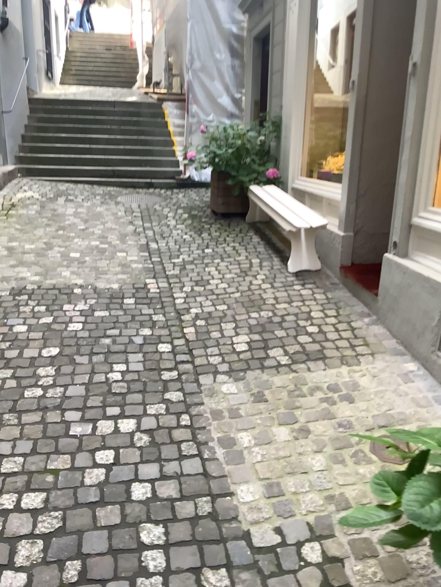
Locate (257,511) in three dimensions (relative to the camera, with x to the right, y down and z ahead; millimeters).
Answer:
(148, 880, 1909)

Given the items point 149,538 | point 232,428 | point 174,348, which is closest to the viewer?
point 149,538

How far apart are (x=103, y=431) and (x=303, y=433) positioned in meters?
0.94

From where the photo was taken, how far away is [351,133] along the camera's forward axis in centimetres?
396

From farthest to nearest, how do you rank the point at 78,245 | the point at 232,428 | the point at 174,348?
the point at 78,245 > the point at 174,348 > the point at 232,428

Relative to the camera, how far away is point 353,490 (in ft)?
6.52

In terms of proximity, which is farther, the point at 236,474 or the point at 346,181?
the point at 346,181

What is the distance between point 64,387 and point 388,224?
2.77 meters

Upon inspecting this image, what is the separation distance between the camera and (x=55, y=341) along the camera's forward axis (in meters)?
3.05

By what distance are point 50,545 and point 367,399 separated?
1.63m

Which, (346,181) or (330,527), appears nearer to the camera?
(330,527)

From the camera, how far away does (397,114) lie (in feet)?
12.5

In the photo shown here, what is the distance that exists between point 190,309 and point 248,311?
426 millimetres

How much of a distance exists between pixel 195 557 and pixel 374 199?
10.1 feet

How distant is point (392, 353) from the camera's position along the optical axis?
117 inches

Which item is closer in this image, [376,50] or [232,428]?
[232,428]

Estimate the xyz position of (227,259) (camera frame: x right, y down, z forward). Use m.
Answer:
(0.07, -0.27, 4.63)

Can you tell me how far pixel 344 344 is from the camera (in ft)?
10.1

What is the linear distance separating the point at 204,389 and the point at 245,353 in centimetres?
45

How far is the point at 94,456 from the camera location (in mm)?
2123

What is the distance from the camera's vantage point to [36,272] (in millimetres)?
4117

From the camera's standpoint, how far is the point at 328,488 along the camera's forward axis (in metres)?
2.00

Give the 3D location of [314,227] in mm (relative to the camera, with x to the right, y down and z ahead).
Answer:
(853, -539, 4371)
